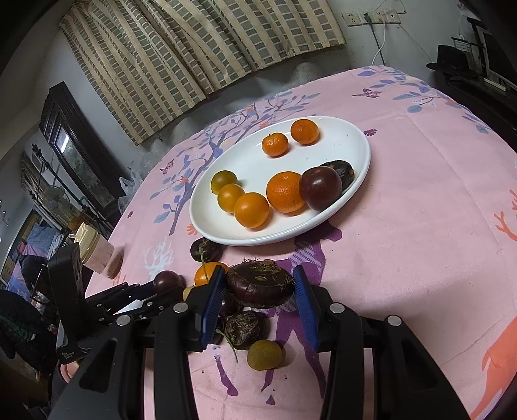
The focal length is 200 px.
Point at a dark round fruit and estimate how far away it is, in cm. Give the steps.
Location: (320, 184)
Endpoints: (307, 169), (333, 203)
Apparent size = √((333 − 307)² + (203 − 169)²) = 43 px
True size ≈ 3.8 cm
Distance from the camera = focal length × true size / apparent size = 200 × 3.8 / 43 = 17.7 cm
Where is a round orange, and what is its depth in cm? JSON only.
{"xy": [304, 130], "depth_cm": 27.2}
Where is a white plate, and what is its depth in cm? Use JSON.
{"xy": [342, 140], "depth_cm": 25.1}
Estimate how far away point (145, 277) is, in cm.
28.0
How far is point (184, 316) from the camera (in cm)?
7.1
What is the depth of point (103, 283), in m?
0.346
